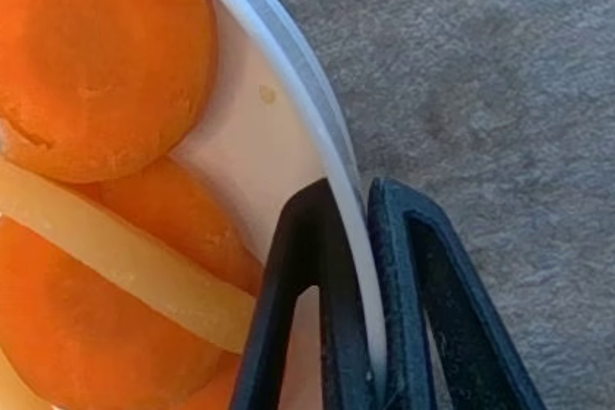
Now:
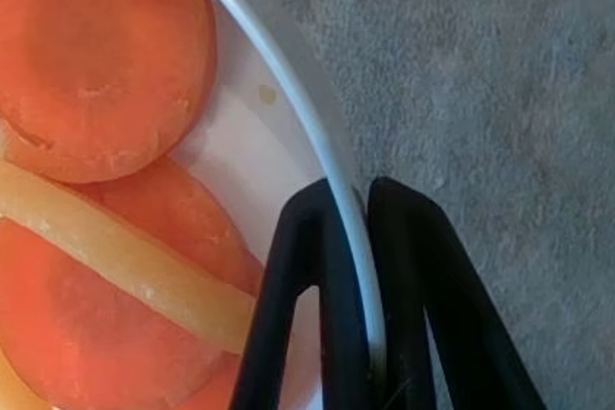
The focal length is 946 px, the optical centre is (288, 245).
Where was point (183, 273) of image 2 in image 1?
moved
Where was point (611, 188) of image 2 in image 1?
out of view
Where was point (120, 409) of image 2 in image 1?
moved
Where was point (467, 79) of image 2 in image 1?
out of view
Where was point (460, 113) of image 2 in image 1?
out of view
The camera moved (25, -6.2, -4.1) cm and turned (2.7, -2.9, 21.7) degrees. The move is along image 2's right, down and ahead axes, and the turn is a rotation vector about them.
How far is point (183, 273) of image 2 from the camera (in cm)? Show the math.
Same point in image 1: it moved, so can't triangulate
Depth by eye ≈ 13.2 cm
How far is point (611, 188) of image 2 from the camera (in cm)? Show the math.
Same point in image 1: out of view, so can't triangulate
Depth by eye ≈ 74.7 cm
